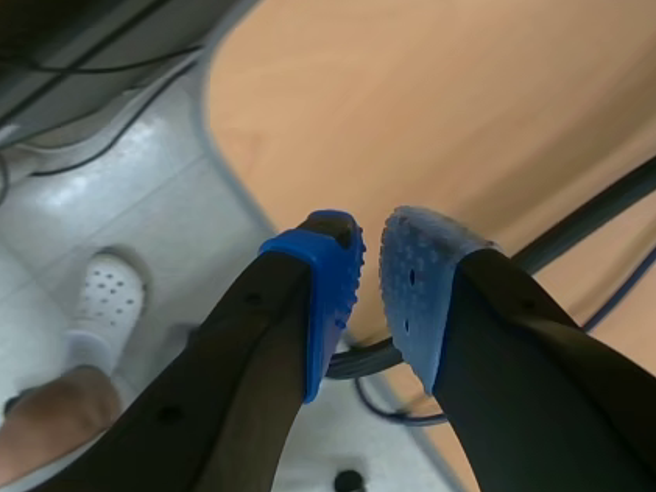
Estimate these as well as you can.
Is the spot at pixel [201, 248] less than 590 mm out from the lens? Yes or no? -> No.
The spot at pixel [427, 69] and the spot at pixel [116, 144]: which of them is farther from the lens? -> spot at pixel [116, 144]
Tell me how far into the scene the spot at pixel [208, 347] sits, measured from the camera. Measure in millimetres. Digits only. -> 98
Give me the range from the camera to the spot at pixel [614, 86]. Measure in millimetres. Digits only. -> 281
